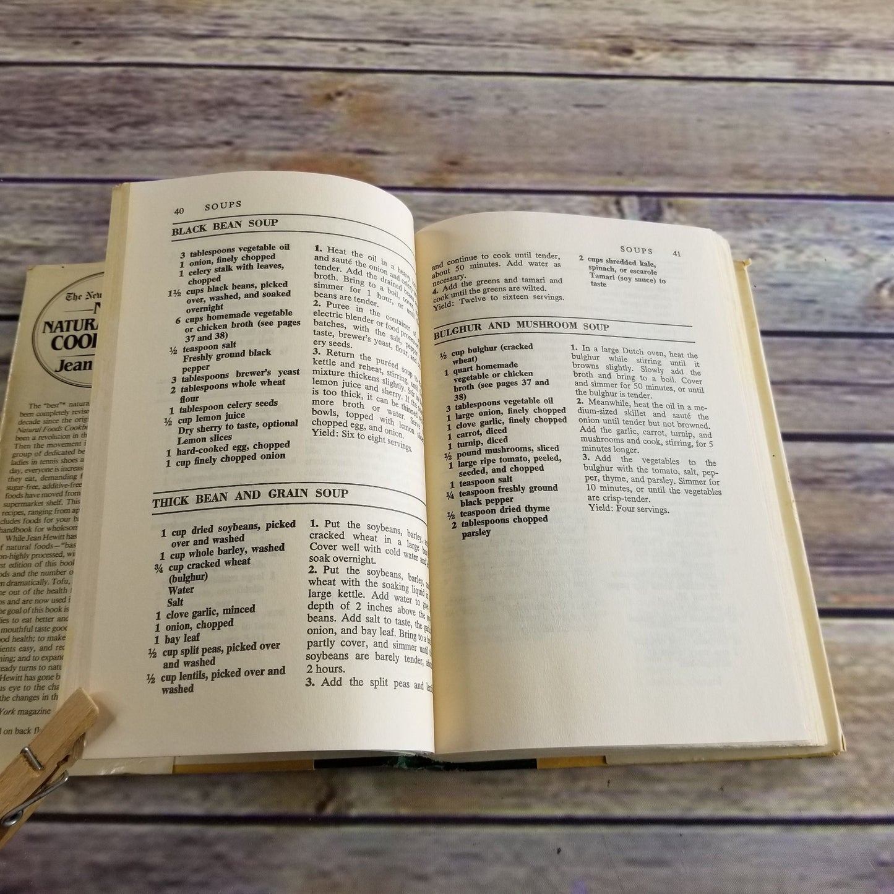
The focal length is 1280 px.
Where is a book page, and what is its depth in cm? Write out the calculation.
Location: (257, 476)
Opposite edges: (253, 749), (266, 172)
Size in pixels = √((266 - 253)² + (749 - 172)²) = 577 px
Physical size ≈ 20.0 cm
Depth = focal length × physical size / size in pixels = 1280 × 20.0 / 577 = 44.4 cm
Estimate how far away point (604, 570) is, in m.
0.46
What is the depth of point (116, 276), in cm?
47.1
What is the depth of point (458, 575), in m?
0.46
